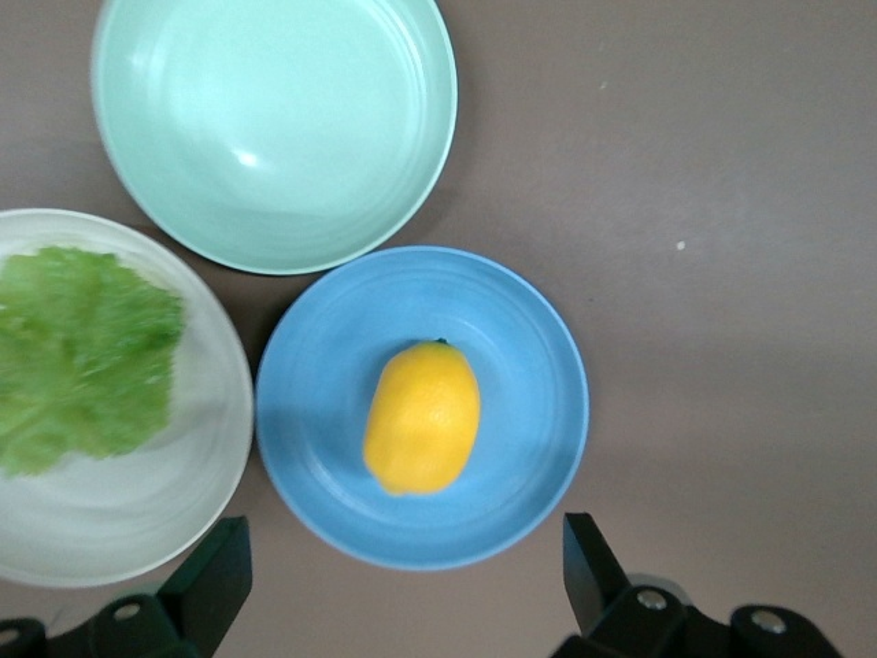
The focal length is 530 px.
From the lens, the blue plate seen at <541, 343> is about 31.9 cm away.
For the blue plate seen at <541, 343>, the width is 19.7 cm.
